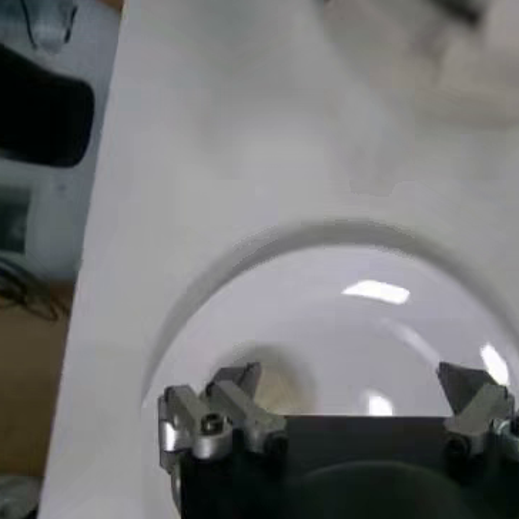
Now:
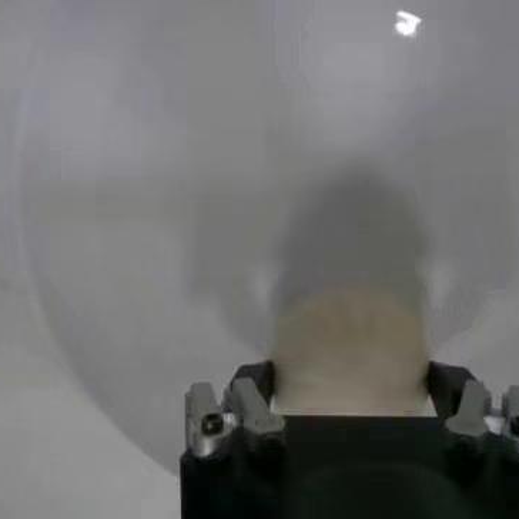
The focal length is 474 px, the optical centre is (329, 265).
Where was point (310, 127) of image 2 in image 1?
[320, 392]
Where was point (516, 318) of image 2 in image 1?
out of view
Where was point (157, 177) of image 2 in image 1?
hidden
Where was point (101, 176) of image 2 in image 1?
hidden
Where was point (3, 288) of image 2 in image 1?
[107, 473]
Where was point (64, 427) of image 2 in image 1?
out of view
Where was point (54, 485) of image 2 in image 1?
out of view
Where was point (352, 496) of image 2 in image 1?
on the gripper
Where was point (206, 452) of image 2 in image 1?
on the gripper
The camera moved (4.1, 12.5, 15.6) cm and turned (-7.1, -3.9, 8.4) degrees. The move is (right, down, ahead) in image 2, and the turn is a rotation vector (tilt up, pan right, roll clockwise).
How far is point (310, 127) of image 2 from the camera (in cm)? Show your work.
In image 1: (320, 392)
Lens distortion: small
With the camera's turn undone = (320, 392) rotated by (7.1, 3.9, -8.4) degrees = (366, 329)
Disparity in y = 329 - 127 = 202 px
Pixels from centre = 329 - 265 = 64 px
Depth = (focal length * move down - pixels from centre * move ahead) / disparity = (474 * 12.5 - 64 * 15.6) / 202 = (5925 - 998.4) / 202 = 4926.6 / 202 = 24.4 cm
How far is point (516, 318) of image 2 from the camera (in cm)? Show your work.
In image 1: out of view, so can't triangulate
Depth ~ 25.0 cm
